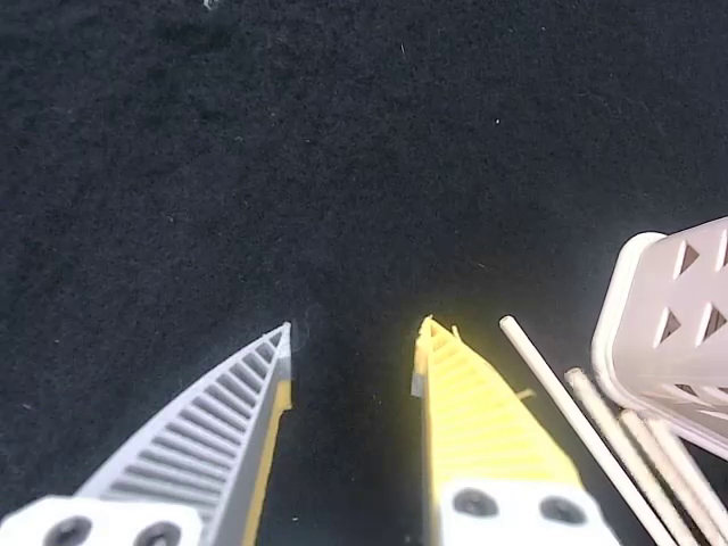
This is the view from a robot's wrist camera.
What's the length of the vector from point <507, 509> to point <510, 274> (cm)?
Roughly 12.6 cm
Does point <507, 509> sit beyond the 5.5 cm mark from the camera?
Yes
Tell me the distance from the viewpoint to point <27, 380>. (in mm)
Roughly 146 mm
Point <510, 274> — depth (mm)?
Roughly 191 mm
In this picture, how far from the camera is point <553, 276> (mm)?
Roughly 195 mm
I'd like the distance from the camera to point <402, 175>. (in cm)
Roughly 18.7 cm
